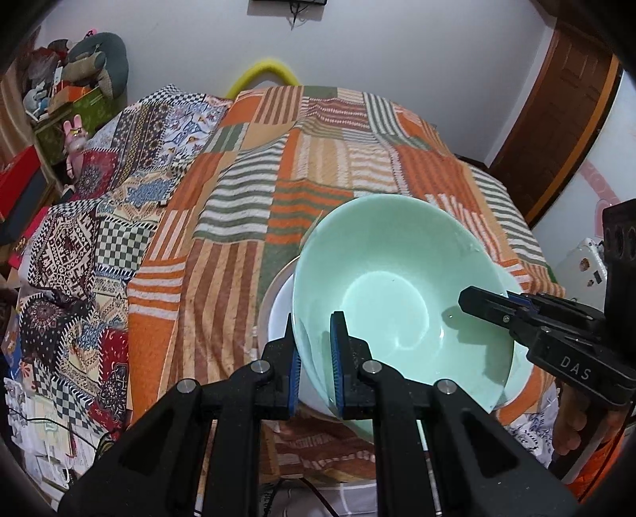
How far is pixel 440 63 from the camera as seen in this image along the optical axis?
1.138 metres

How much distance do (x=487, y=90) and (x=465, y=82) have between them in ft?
0.935

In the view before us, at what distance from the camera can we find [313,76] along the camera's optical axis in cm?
119.4

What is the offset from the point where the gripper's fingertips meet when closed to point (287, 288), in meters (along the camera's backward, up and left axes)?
(-0.048, 0.011, 0.023)

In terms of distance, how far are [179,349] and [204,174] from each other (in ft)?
1.160

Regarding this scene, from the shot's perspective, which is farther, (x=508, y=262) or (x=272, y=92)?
(x=272, y=92)

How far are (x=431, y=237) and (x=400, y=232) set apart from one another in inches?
0.94

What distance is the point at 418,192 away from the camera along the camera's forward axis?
363 millimetres

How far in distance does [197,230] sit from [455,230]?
0.932 ft

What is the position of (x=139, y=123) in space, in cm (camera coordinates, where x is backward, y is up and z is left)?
(-54.2, 43.4, 58.2)

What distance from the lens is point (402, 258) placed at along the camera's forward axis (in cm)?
16.2

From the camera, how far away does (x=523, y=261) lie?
12.35 inches

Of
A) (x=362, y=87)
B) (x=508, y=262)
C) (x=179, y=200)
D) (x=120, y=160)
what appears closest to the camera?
(x=508, y=262)

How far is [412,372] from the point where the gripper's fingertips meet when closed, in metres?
0.071

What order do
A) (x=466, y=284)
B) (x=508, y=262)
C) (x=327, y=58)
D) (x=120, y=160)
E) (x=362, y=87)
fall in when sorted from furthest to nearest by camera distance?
(x=362, y=87), (x=327, y=58), (x=120, y=160), (x=508, y=262), (x=466, y=284)

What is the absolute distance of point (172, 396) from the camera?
2.23 inches

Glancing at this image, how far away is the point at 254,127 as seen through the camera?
0.531m

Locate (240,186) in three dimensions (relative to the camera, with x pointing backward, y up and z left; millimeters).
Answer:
(-338, 105, 117)

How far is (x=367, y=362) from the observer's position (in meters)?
0.077

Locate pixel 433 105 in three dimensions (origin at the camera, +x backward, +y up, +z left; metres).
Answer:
(-1.436, 1.145, -0.864)

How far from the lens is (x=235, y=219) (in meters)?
0.303

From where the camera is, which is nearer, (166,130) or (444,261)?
(444,261)

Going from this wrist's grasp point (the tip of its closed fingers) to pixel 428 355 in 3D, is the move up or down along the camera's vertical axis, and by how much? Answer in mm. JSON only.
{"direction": "down", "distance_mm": 32}

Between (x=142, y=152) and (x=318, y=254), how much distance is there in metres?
0.769

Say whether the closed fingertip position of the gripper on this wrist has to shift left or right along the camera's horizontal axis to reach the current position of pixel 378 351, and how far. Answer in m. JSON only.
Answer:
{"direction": "right", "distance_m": 0.037}

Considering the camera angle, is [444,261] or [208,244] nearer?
[444,261]

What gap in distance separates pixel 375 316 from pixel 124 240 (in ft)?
1.610
